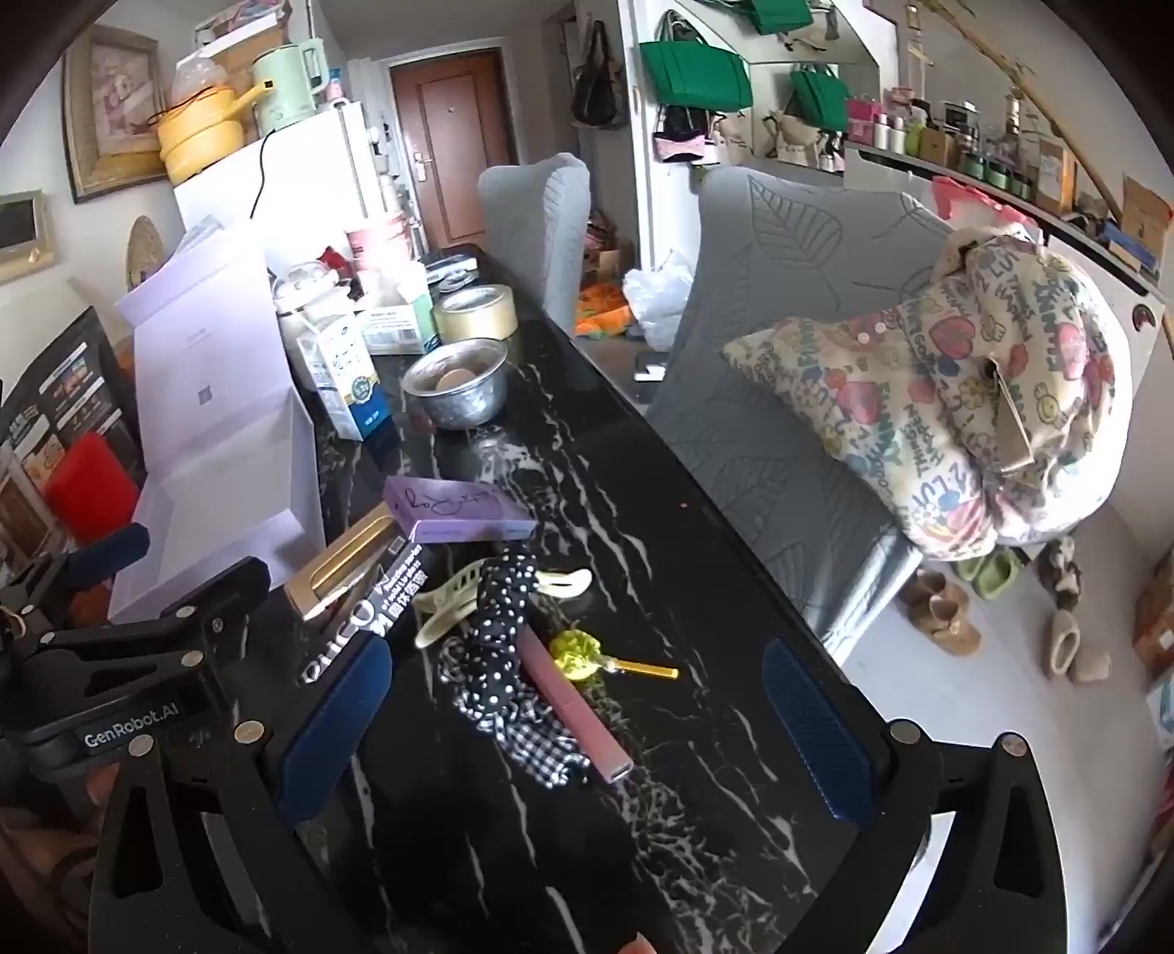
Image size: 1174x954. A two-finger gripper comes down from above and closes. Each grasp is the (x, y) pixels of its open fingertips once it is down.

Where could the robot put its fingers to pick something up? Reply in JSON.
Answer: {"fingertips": [[463, 735], [616, 652]]}

